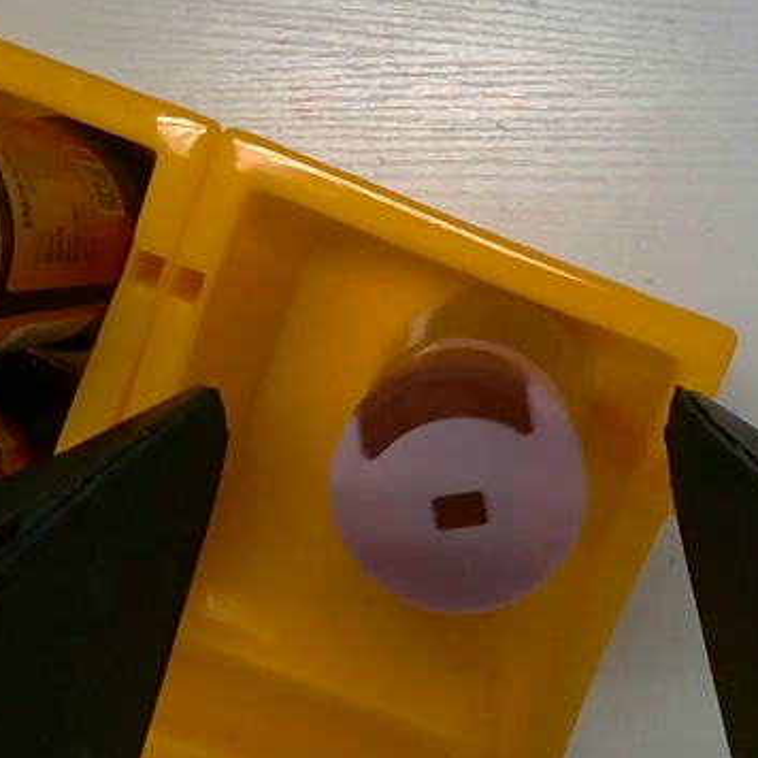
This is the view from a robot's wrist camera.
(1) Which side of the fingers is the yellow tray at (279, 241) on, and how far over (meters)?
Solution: left 0.045 m
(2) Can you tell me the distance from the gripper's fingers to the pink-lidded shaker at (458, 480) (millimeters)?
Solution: 13 mm
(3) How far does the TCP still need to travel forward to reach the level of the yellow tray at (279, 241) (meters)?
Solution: 0.069 m
